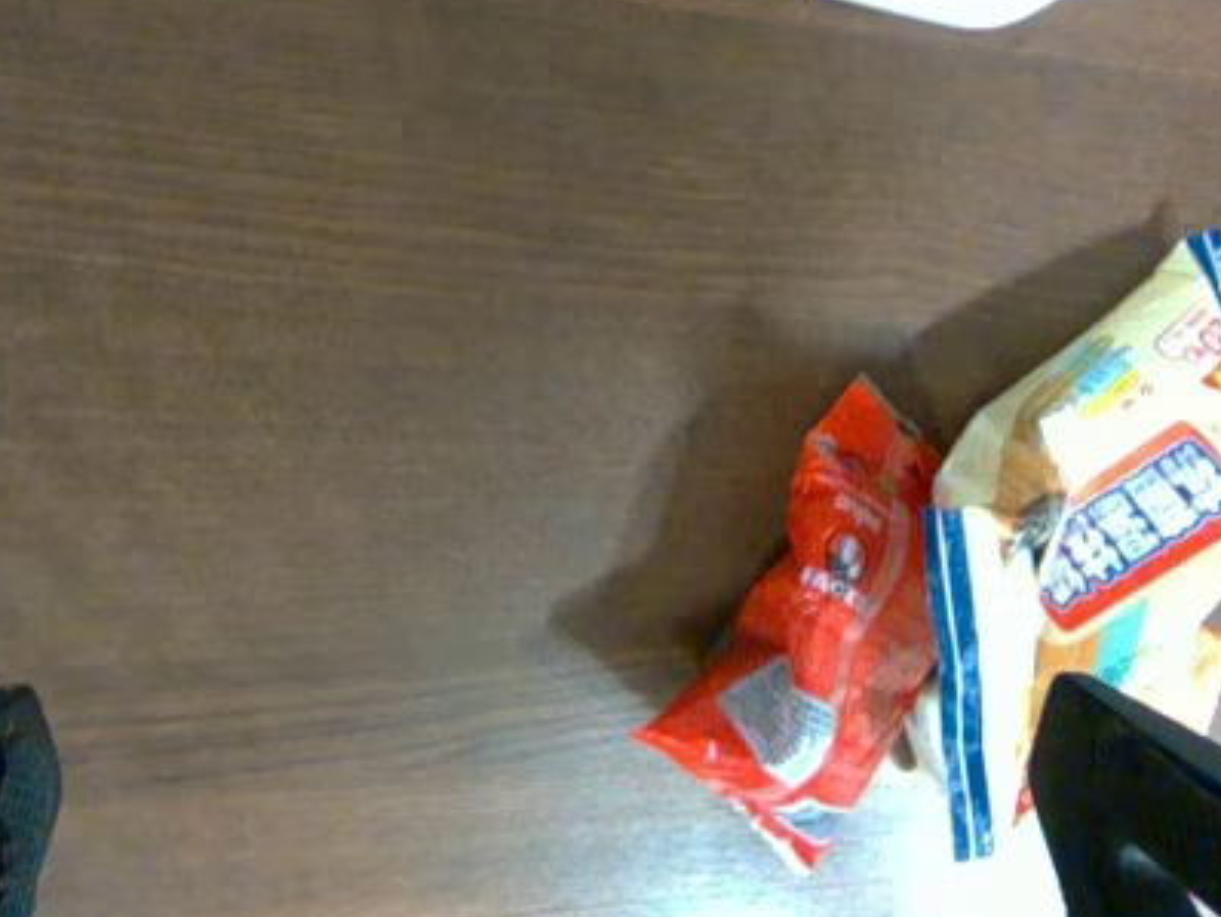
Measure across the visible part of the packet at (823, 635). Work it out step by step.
Real span ≈ 14.3 cm
Edge pixels: (729, 799), (932, 449)
Span in pixels = √((932 - 729)² + (799 - 449)²) = 405 px
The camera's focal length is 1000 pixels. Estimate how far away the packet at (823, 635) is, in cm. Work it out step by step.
Depth = focal length · real span / span in pixels = 1000 · 14.3 / 405 = 35.3 cm
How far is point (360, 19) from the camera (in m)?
0.327
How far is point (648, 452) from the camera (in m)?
0.367
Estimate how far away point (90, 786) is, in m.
0.332
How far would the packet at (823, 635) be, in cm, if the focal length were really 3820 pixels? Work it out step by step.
Depth = focal length · real span / span in pixels = 3820 · 14.3 / 405 = 134.9 cm
